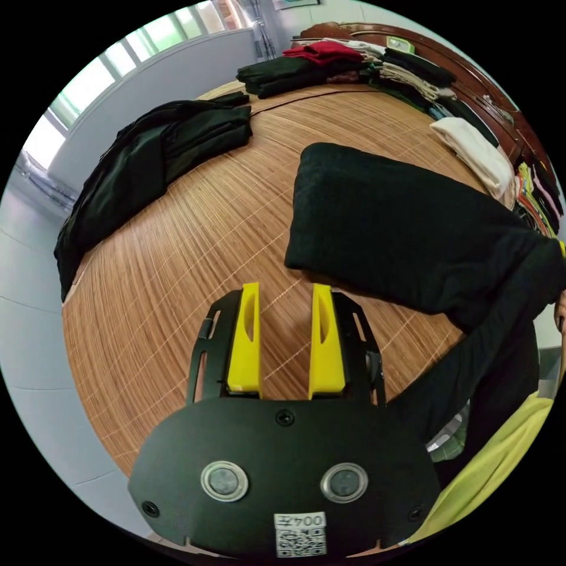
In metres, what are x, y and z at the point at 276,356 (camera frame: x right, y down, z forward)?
(-0.010, 0.097, 0.225)

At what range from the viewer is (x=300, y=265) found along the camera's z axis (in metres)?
0.23

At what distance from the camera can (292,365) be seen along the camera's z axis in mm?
219

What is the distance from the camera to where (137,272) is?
0.30 meters

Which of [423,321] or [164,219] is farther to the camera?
[164,219]

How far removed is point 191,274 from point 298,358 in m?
0.23

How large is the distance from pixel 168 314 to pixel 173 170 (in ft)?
1.28

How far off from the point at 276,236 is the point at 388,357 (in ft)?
0.84

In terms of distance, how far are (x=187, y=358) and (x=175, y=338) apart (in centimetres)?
4.3

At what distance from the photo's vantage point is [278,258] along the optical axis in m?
0.26

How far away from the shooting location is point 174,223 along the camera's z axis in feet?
1.01

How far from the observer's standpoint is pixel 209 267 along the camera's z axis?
0.27 meters

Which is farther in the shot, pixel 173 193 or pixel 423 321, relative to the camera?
pixel 173 193

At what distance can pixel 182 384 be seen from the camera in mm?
234

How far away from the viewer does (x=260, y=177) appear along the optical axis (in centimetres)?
30.2

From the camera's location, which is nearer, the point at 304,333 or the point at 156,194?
the point at 304,333

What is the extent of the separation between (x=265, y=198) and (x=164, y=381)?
1.320 ft

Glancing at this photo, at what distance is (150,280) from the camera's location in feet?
0.94

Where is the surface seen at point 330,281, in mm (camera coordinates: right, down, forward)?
(68, -10, 236)

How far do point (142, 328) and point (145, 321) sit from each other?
2.0 cm

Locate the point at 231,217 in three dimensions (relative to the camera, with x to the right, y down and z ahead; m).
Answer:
(-0.099, -0.134, 0.288)
